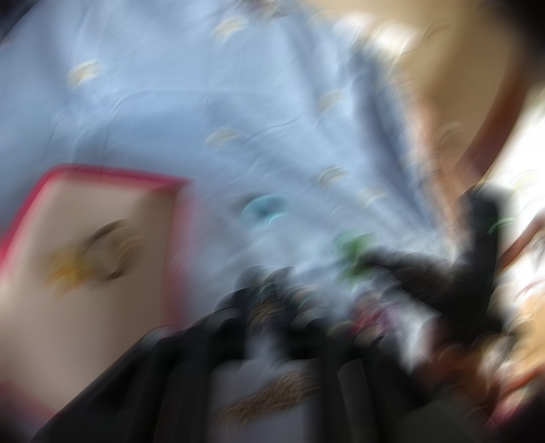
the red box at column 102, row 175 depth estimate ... 20 centimetres.
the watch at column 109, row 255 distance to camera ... 17 centimetres.
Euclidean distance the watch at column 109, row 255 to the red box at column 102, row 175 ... 11 centimetres.
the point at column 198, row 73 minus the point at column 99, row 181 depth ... 13 centimetres.
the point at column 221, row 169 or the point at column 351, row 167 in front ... The point at column 221, row 169.
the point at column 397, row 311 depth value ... 23 centimetres.
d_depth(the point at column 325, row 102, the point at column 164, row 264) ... 28 centimetres.
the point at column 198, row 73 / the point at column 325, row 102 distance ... 32 centimetres.
